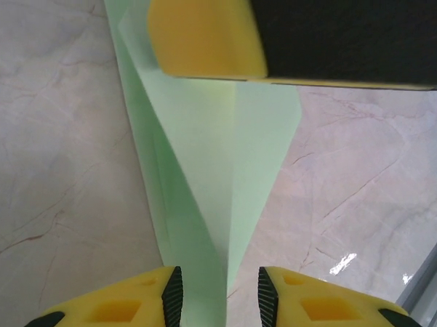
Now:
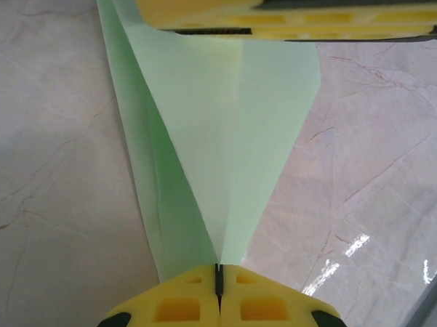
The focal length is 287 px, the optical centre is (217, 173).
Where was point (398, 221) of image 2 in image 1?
[371, 235]
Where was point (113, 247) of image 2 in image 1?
[126, 255]
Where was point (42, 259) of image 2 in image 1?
[69, 264]
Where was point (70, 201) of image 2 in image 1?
[93, 216]
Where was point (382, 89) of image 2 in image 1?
[355, 119]
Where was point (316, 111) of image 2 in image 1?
[298, 139]
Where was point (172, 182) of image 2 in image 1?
[177, 199]
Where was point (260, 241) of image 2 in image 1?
[250, 252]
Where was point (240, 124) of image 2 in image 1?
[233, 151]
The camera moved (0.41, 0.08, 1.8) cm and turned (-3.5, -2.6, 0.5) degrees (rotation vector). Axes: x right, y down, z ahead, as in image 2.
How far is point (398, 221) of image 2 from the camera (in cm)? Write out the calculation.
In image 1: (371, 235)
Lens distortion: small
Without the rotation = (371, 235) rotated by (3.5, 2.6, -0.5) degrees = (387, 217)
Parallax in x = 387 − 398 = -11 px
Pixels from centre = 387 − 217 = 170 px
Depth = (focal length × move right − pixels from centre × move ahead) ÷ parallax = (287 × 0.41 − 170 × 1.8) ÷ (-11) = (117.67 − 306) ÷ (-11) = -188.33 ÷ (-11) = 17.1 cm
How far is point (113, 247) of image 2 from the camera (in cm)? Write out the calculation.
In image 1: (126, 255)
Lens distortion: small
Without the rotation = (126, 255) rotated by (3.5, 2.6, -0.5) degrees = (142, 236)
Parallax in x = 142 − 113 = 29 px
Pixels from centre = 142 − 217 = -75 px
Depth = (focal length × move right − pixels from centre × move ahead) ÷ parallax = (287 × 0.41 − (-75) × 1.8) ÷ 29 = (117.67 − (-135)) ÷ 29 = 252.67 ÷ 29 = 8.7 cm
